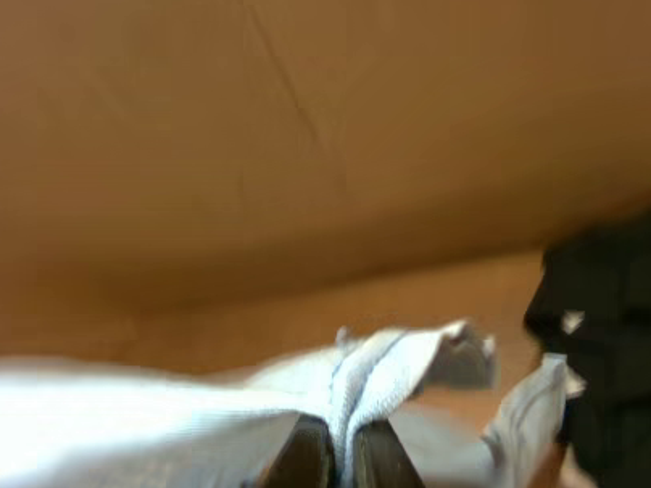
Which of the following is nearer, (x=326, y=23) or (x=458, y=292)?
(x=326, y=23)

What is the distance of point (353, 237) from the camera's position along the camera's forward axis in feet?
2.216

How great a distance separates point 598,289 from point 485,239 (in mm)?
200

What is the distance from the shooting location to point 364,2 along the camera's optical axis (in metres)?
0.412

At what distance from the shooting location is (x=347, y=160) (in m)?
0.561

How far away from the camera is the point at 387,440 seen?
0.076m

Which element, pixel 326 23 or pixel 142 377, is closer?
pixel 326 23

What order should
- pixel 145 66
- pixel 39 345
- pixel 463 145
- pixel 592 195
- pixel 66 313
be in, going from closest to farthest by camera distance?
pixel 145 66, pixel 463 145, pixel 592 195, pixel 66 313, pixel 39 345

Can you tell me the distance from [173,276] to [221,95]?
34.8cm

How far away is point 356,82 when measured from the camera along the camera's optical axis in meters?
0.476

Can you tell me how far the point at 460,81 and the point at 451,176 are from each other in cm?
12.9

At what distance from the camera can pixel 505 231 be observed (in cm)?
65.8

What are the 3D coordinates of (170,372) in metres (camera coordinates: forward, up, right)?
(0.790, -0.193, -0.232)

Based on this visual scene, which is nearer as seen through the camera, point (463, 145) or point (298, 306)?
point (463, 145)

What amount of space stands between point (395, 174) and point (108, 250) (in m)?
0.396

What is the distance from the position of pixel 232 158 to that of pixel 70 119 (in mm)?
158

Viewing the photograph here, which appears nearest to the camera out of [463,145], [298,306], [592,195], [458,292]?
[463,145]

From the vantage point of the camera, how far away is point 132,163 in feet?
1.834

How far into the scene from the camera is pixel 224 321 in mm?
809

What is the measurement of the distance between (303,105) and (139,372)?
20.73 inches

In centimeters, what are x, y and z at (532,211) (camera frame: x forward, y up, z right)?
(62.7, 3.9, 25.2)

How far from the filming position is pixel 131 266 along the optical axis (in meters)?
0.736

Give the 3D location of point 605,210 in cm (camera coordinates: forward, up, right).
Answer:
(62.3, 4.1, 34.1)
